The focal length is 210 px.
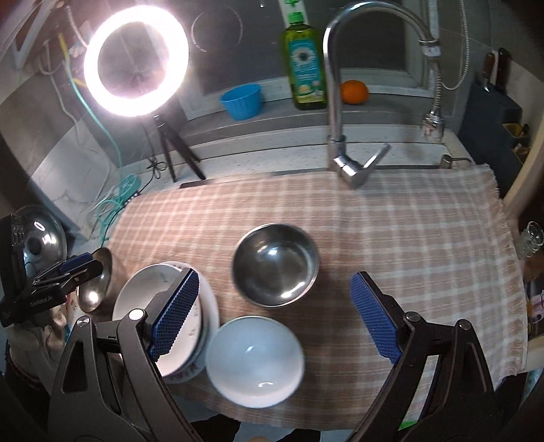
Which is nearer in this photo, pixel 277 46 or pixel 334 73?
pixel 334 73

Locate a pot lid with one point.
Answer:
(43, 238)

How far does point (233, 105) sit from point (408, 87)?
1.643 ft

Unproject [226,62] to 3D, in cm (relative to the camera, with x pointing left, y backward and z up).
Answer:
(13.1, -46.8, 43.2)

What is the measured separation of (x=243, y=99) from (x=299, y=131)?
0.157 m

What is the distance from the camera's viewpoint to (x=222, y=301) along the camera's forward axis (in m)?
0.288

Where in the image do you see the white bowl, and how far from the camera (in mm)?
[255, 362], 217 mm

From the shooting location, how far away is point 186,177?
0.552 m

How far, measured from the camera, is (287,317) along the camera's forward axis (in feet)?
0.844

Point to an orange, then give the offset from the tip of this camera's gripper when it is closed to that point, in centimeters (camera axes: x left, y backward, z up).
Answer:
[353, 92], offset (-18.9, -27.9, 32.6)

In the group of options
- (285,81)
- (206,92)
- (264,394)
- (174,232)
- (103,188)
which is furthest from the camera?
(103,188)

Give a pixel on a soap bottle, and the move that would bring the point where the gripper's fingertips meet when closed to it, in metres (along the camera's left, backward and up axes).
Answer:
(304, 65), offset (-0.065, -0.233, 0.357)

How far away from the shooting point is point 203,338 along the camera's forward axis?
22.3 cm

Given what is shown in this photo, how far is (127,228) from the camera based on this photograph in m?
0.442

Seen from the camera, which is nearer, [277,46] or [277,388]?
[277,388]

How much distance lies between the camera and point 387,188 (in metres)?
0.340

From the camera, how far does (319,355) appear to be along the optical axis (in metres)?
0.216

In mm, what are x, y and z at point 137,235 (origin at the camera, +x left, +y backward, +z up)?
(319, -417, -48)

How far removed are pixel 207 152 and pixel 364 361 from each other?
0.602m

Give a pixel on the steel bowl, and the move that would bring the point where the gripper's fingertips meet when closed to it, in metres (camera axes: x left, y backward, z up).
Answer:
(275, 264), offset (-0.002, -0.156, -0.031)

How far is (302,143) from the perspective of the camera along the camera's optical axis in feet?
1.665

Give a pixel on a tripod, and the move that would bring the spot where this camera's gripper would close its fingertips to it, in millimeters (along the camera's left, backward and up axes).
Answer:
(164, 138), offset (270, -317, 226)

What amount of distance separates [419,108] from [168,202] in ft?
2.236
